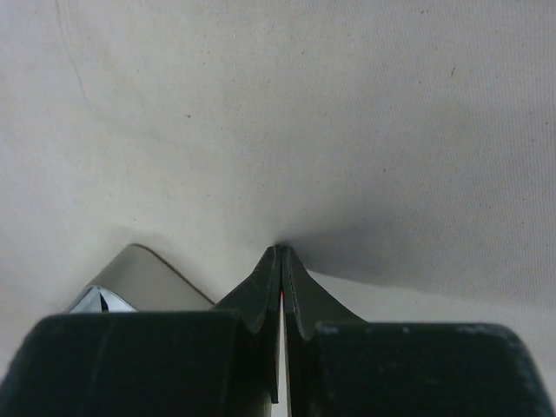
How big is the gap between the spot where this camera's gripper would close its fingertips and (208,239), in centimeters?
3.6

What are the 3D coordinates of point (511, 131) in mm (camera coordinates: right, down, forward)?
(64, -23, 95)

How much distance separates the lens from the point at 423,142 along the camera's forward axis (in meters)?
0.105

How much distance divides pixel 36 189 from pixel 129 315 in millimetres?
183

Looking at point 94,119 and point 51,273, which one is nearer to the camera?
point 94,119

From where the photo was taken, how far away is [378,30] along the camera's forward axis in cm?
9.1

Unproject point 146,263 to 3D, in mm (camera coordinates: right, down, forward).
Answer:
(-69, 25, 169)

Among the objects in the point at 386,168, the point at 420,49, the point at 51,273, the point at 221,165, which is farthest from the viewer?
the point at 51,273

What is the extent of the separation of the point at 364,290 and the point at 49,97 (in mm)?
153

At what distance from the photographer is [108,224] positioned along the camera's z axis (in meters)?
0.174

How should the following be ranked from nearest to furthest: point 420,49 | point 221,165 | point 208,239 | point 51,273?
point 420,49
point 221,165
point 208,239
point 51,273

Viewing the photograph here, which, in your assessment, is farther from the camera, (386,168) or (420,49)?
(386,168)

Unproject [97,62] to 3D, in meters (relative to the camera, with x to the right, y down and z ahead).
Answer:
(-0.067, -0.054, 0.121)

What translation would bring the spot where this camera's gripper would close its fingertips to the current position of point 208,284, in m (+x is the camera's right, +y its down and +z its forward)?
(-0.038, 0.019, 0.029)

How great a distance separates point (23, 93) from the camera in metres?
0.141

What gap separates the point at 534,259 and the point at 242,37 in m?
0.120

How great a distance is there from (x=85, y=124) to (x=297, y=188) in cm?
9.2

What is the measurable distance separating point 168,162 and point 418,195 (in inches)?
3.77

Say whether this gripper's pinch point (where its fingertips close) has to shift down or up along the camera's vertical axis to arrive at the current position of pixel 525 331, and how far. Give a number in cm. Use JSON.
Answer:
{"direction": "down", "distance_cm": 2.8}

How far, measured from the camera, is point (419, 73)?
94mm

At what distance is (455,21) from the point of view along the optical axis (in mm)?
85

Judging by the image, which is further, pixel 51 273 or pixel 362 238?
pixel 51 273

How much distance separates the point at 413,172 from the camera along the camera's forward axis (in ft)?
0.364

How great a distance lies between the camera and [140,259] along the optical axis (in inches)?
6.64

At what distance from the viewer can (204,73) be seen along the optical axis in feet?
0.370

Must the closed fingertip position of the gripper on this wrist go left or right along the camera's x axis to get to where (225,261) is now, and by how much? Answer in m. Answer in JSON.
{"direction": "left", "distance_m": 0.027}

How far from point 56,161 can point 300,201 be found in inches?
4.65
